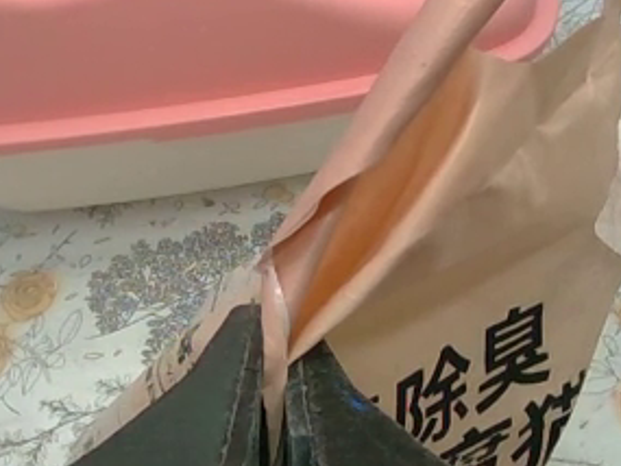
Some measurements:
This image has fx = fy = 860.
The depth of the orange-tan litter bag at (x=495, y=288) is 17.0cm.
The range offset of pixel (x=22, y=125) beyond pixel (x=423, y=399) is 20.3cm.
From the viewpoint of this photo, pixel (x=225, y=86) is 39.1cm away.
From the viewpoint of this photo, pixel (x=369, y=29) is 39.4cm away.
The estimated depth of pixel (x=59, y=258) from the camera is 44.0cm.
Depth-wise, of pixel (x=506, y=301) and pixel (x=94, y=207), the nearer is pixel (x=506, y=301).
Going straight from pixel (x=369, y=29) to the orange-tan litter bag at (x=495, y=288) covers 24.7cm.
